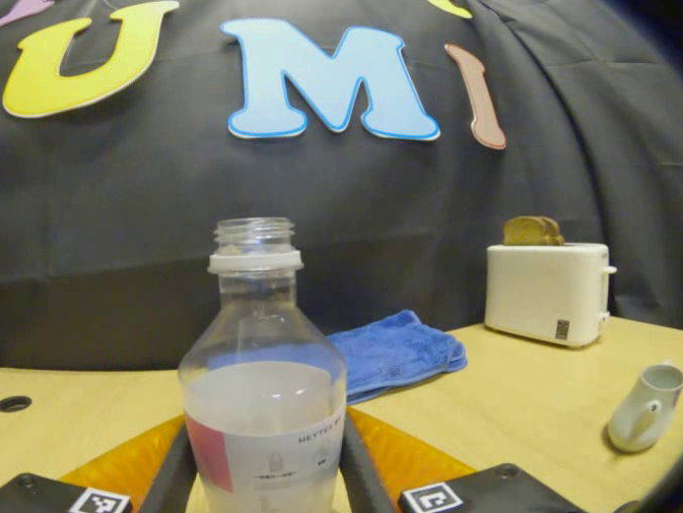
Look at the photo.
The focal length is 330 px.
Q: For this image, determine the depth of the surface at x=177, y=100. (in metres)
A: about 0.422 m
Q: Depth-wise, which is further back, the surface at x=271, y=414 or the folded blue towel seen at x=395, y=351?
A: the folded blue towel seen at x=395, y=351
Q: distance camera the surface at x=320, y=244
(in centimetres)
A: about 49.9 cm
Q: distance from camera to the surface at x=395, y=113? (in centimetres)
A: about 55.2 cm
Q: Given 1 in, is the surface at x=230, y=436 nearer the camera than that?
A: nope
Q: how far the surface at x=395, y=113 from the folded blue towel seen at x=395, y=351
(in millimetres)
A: about 465 mm
